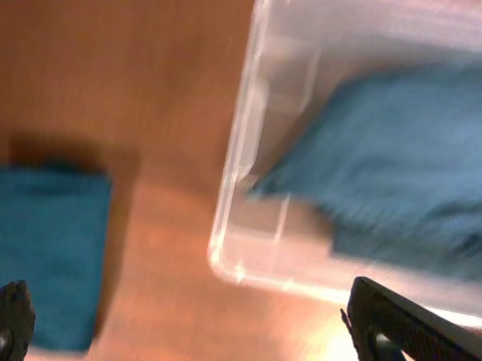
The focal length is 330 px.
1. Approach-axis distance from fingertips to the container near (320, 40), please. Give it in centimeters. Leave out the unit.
35.9
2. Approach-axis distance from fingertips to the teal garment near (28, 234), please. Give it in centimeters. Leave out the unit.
25.0
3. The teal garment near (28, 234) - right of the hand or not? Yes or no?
no
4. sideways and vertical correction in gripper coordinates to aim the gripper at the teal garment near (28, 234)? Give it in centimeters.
left: 19.8 and down: 15.6
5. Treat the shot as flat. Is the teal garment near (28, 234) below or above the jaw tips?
above
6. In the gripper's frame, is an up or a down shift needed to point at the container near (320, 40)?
up
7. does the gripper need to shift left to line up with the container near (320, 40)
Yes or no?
no
